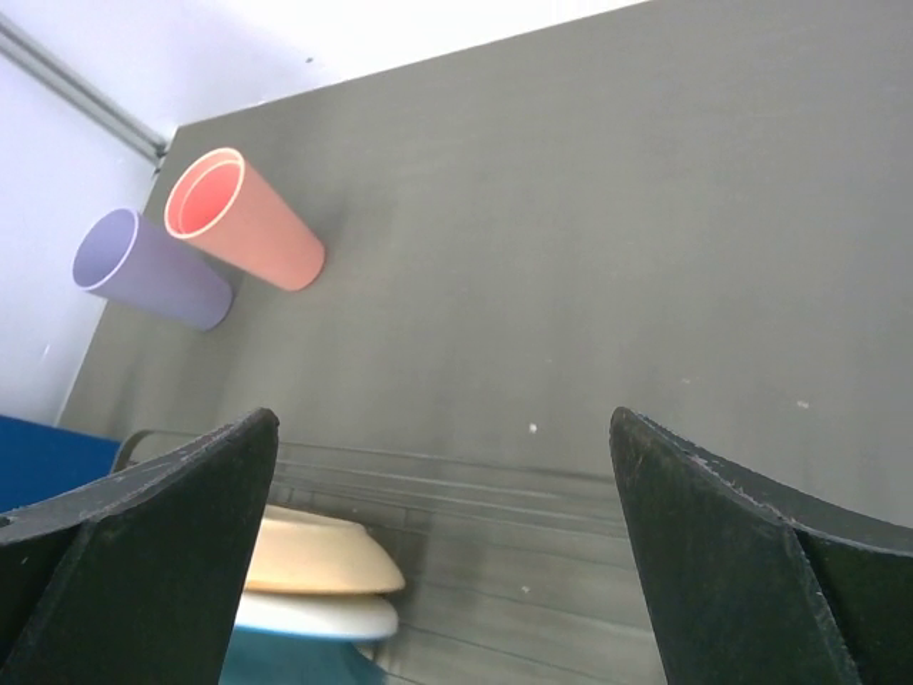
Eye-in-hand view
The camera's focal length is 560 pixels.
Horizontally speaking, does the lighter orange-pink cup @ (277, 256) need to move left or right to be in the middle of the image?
Right.
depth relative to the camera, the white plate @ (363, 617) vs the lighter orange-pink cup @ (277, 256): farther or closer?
Closer.
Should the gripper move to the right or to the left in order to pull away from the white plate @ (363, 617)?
Right.
